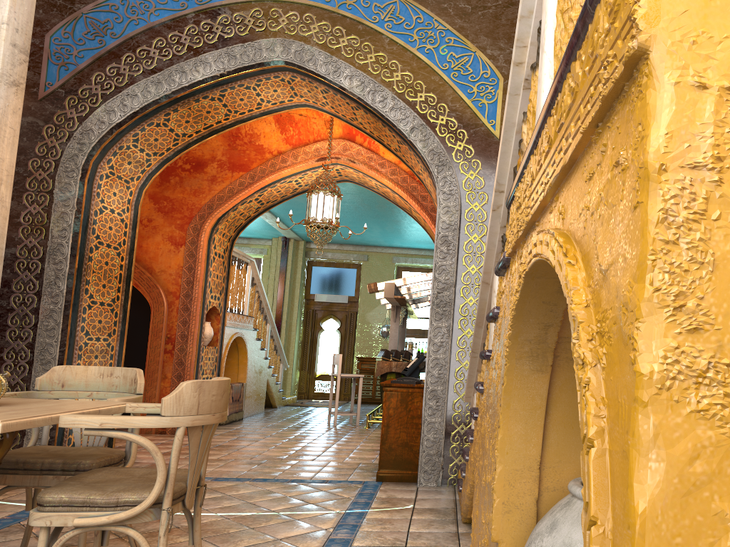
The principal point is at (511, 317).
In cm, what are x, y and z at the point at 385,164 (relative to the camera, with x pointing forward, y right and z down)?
(969, -205, -244)

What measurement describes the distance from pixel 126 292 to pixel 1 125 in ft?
10.7

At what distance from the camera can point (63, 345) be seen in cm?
607

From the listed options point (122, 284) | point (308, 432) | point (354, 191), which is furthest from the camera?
point (354, 191)

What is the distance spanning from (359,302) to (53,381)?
13479 millimetres

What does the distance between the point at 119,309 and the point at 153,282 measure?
241 cm

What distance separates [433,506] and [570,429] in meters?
3.58

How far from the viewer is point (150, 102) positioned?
6320 mm

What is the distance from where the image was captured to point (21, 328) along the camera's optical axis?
6042 mm

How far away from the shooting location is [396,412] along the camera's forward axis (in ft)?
21.2

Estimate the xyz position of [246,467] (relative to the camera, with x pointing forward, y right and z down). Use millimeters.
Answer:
(6845, -2959, 1699)

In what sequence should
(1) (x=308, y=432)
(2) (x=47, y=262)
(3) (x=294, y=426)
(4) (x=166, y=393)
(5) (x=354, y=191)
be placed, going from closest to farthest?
(2) (x=47, y=262) < (4) (x=166, y=393) < (1) (x=308, y=432) < (3) (x=294, y=426) < (5) (x=354, y=191)

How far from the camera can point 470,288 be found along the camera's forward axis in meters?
6.55

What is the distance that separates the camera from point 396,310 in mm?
12097

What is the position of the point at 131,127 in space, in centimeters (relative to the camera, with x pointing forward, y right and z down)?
(638, -403, -199)

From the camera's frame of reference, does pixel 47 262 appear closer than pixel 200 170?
Yes

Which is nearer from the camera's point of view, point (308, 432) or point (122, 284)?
point (122, 284)

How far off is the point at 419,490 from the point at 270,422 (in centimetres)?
640

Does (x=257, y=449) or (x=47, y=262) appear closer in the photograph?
(x=47, y=262)

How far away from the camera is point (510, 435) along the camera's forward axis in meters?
2.17

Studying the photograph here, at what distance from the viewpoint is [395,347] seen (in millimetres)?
12050

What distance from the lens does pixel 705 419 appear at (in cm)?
75

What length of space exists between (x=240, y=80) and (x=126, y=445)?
172 inches
